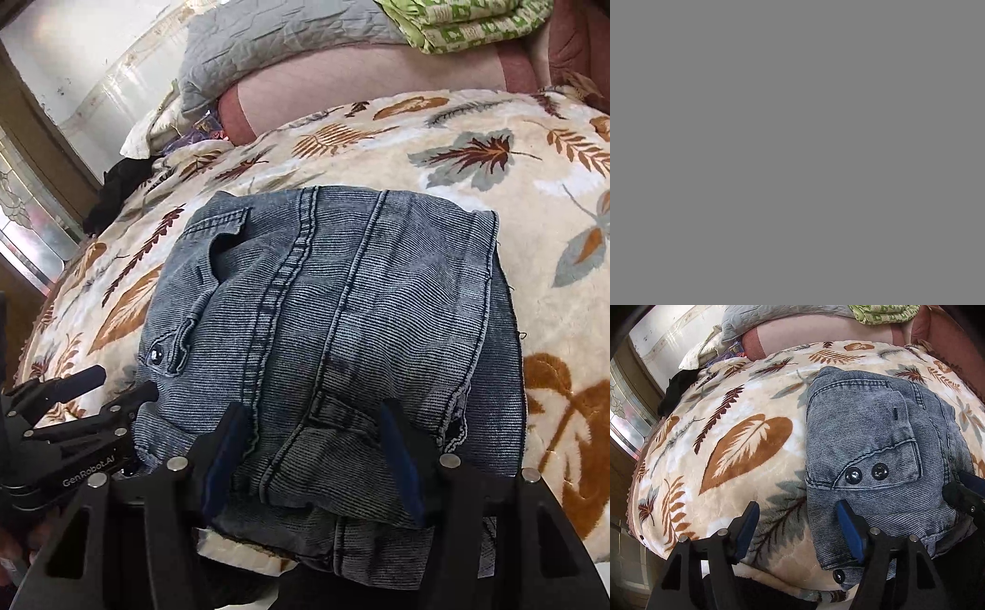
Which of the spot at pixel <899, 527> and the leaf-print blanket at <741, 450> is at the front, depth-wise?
the spot at pixel <899, 527>
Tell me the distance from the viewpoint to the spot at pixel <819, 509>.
11.4 centimetres
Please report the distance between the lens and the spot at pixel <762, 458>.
16.8 centimetres
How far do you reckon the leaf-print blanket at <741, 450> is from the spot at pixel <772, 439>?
4.6 centimetres
